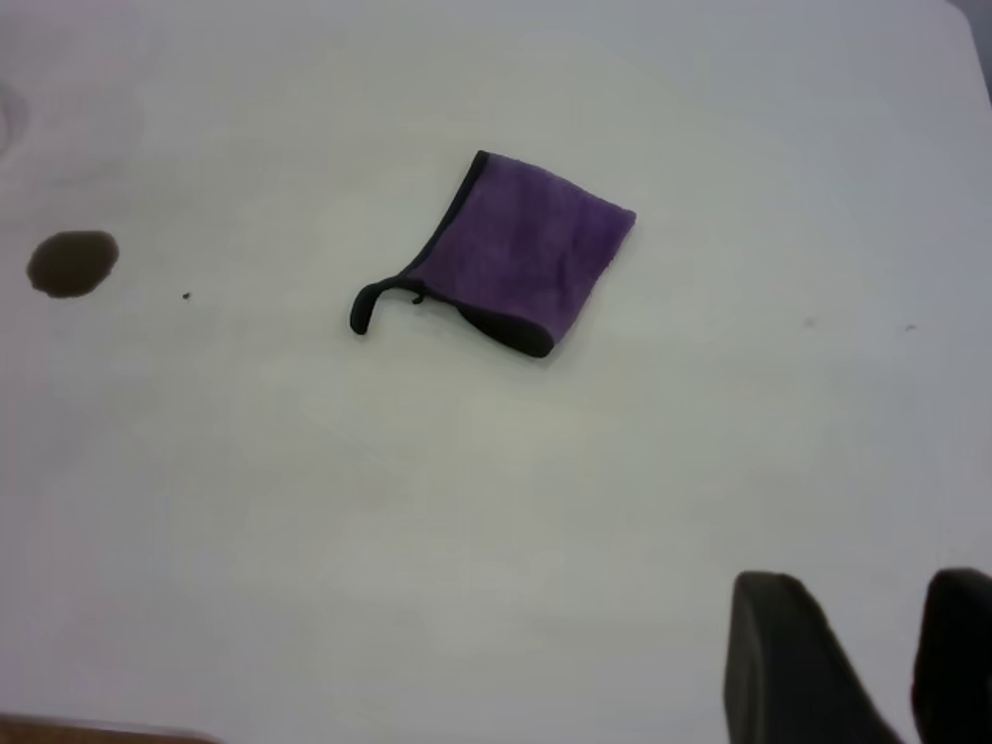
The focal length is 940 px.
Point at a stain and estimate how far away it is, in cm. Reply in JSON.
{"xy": [72, 264], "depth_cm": 56.8}
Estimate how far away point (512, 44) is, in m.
0.671
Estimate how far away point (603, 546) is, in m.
0.491
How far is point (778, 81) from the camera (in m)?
0.660
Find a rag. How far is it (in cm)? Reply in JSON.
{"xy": [521, 258], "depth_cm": 57.4}
